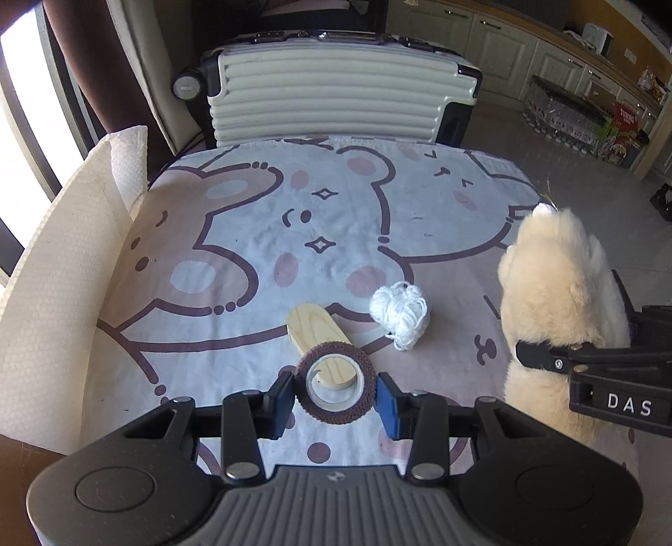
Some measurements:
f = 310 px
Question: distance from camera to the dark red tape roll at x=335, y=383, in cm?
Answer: 14.9 cm

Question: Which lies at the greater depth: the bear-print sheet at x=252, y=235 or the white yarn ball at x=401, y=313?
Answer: The bear-print sheet

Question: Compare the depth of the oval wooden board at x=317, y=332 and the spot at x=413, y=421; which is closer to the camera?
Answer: The spot at x=413, y=421

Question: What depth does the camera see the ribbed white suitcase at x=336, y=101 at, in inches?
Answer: 17.9 in

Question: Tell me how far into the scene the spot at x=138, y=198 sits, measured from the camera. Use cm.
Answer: 45.0 cm

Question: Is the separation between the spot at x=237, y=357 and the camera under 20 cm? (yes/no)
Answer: No

